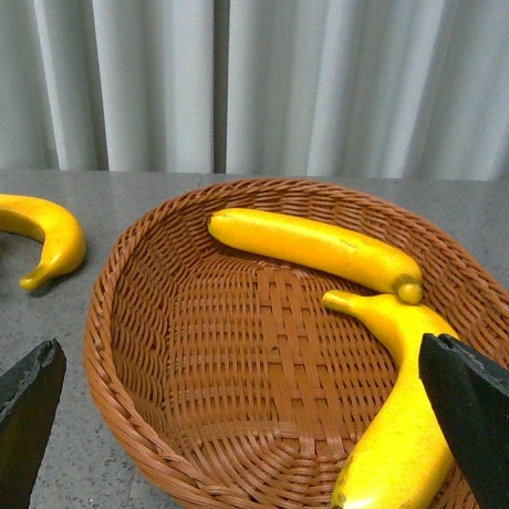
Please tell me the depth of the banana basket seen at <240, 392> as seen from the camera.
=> The depth is 27.6 cm.
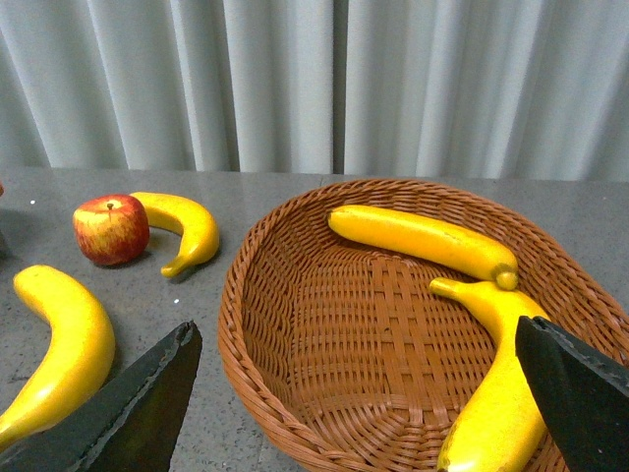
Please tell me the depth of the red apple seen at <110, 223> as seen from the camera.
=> The depth is 38.1 cm.
